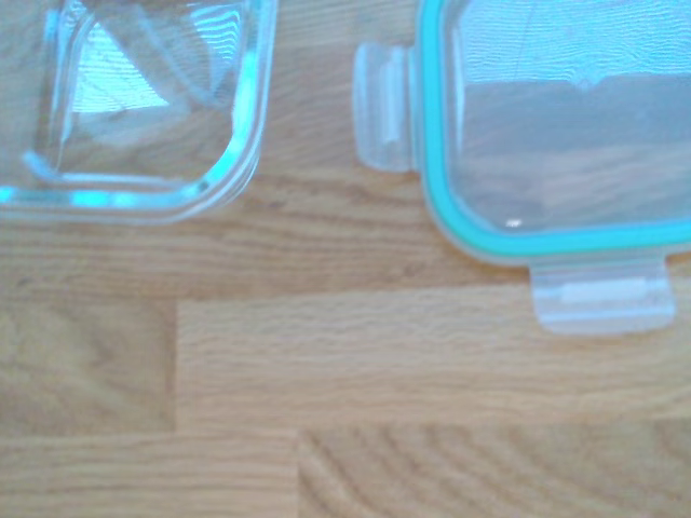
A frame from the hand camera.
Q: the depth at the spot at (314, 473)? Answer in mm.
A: 248 mm.
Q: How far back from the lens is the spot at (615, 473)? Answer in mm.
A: 240 mm.
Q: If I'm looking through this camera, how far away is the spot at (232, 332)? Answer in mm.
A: 258 mm.
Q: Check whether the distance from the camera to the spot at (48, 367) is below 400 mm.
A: Yes.
